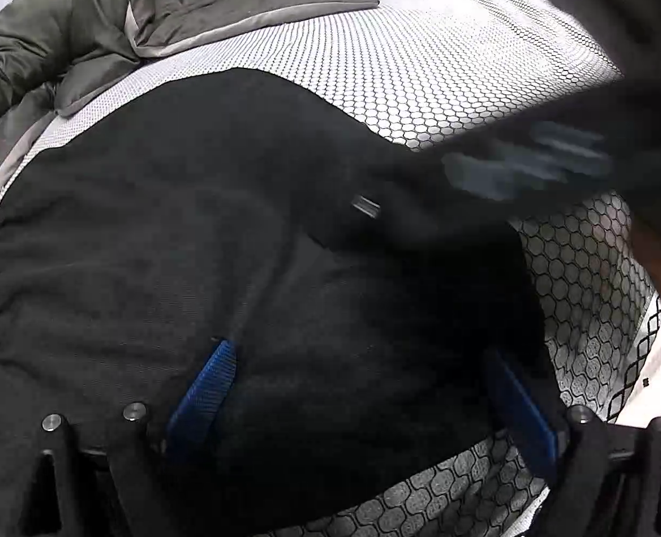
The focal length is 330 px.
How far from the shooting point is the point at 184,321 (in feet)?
0.380

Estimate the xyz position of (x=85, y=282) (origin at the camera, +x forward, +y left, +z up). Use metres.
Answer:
(0.123, 0.115, -0.008)

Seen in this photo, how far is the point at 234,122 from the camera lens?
16.5cm

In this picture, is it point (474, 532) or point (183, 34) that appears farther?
point (183, 34)

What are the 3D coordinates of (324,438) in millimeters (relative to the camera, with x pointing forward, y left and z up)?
(92, 3, -52)

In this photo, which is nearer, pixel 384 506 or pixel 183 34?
pixel 384 506

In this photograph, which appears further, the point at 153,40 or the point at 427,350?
the point at 153,40

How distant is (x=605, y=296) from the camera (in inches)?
4.33

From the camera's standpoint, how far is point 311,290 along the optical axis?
11.6cm

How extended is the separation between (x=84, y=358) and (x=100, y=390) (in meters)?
0.017

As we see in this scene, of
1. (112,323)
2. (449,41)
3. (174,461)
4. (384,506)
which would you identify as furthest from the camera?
(449,41)

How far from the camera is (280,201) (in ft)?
0.453

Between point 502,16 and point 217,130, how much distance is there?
19.15 inches

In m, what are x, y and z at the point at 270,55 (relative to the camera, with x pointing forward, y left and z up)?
(0.319, 0.073, 0.241)

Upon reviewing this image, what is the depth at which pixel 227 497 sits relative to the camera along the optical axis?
0.081 meters

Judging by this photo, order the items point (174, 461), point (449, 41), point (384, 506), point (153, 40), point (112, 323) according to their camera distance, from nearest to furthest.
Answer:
point (174, 461) < point (384, 506) < point (112, 323) < point (449, 41) < point (153, 40)

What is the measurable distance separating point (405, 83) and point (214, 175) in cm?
16.7

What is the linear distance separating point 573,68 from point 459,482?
39.2 cm

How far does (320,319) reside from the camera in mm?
109

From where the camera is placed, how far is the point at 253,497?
0.082 m

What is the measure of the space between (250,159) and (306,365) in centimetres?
10.1

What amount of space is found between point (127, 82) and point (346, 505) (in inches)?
24.42

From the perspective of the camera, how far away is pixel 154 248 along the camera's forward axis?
0.433 feet
